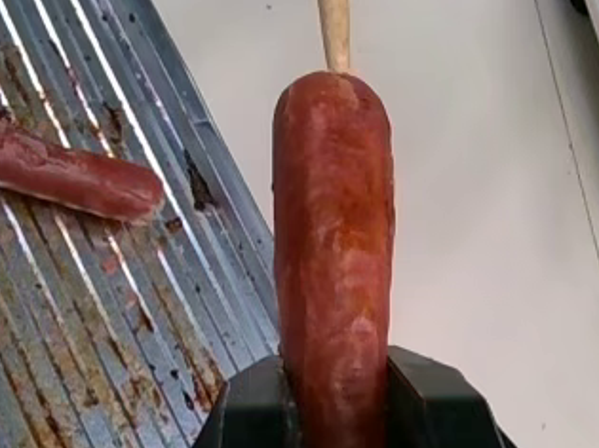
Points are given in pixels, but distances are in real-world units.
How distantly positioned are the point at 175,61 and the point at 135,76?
1.5cm

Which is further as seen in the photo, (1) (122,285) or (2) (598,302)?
(2) (598,302)

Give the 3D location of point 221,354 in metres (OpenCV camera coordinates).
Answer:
(-0.024, 0.040, 0.224)

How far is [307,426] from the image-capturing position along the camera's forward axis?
0.08 m

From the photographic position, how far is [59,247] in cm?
21.2

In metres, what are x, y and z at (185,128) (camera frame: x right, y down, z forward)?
(-0.038, -0.031, 0.251)

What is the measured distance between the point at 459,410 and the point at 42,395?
14.7 cm

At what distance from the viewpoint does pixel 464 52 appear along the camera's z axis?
36.5 centimetres

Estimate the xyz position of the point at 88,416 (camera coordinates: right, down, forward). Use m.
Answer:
(-0.057, 0.052, 0.196)

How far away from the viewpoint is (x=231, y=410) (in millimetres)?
76

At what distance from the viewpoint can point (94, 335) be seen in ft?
0.68

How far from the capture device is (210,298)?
0.23 metres

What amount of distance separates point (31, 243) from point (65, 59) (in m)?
0.07

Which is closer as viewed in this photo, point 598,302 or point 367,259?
point 367,259

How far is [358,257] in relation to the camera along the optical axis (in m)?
0.09

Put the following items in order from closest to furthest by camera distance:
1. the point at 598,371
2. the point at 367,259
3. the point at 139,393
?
the point at 367,259 < the point at 139,393 < the point at 598,371

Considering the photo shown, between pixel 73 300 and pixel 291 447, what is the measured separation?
0.15 metres

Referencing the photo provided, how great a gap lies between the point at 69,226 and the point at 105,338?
3.5 cm

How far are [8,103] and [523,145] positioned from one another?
0.765 feet

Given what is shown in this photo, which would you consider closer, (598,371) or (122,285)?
(122,285)

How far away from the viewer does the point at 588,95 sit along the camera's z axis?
40.0 centimetres

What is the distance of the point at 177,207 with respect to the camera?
0.24m

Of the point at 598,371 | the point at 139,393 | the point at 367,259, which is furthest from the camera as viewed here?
the point at 598,371
